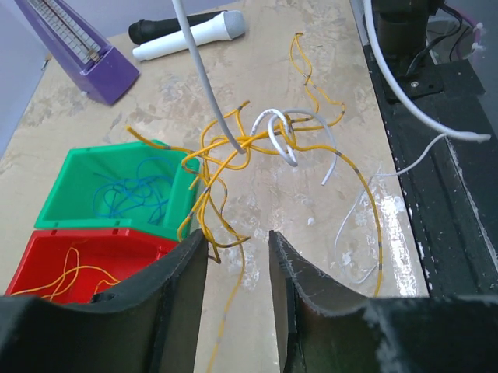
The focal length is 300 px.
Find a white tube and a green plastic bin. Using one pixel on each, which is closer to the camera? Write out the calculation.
White tube: pixel (469, 136), depth ≈ 34.9 cm
Green plastic bin: pixel (75, 203), depth ≈ 41.6 cm
Compare the depths: 34.9 < 41.6
Closer: white tube
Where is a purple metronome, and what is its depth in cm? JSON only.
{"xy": [94, 64], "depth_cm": 53.8}
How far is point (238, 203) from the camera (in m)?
0.402
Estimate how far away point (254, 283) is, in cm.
34.7
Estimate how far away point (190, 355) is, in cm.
10.8
